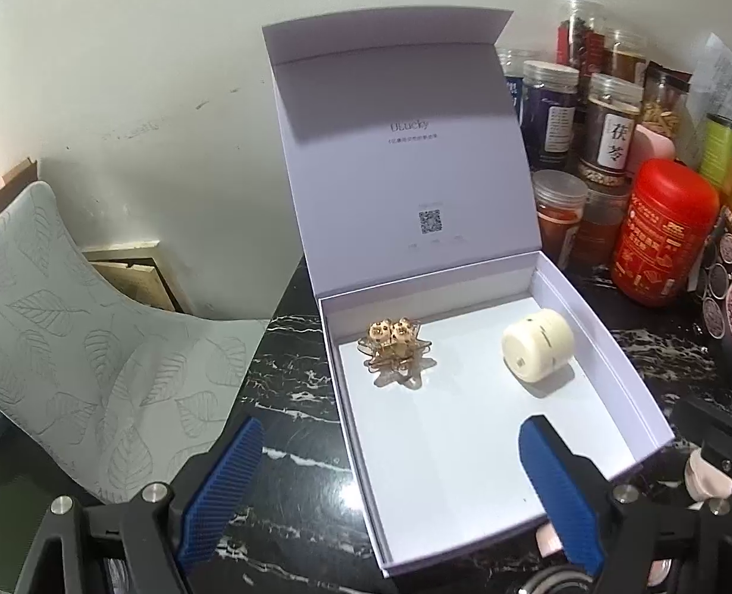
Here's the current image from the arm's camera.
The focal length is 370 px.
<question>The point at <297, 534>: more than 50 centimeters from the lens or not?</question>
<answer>No</answer>
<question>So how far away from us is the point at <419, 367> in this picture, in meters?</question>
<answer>0.317</answer>
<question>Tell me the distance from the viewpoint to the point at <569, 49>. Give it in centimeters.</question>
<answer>30.0</answer>
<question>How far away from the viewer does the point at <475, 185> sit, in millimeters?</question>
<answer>312</answer>
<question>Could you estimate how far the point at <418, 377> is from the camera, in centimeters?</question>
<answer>30.9</answer>
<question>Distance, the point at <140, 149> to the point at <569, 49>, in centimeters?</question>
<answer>71.1</answer>
